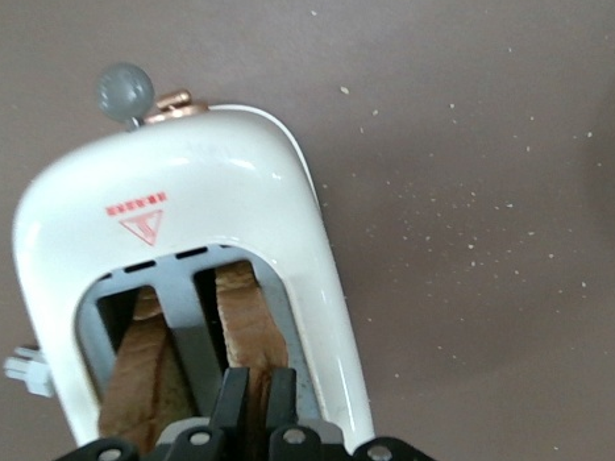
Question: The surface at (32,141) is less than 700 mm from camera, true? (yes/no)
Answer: yes

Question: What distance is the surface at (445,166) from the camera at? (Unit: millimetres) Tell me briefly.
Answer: 369 mm from the camera.

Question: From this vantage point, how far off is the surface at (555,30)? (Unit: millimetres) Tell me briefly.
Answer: Estimated at 350 mm.

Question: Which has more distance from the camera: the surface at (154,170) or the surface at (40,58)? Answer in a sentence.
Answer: The more distant is the surface at (40,58).

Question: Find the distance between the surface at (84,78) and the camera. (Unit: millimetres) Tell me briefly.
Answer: About 337 mm.

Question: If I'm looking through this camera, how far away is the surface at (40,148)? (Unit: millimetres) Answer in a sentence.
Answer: I'd say 346 mm.

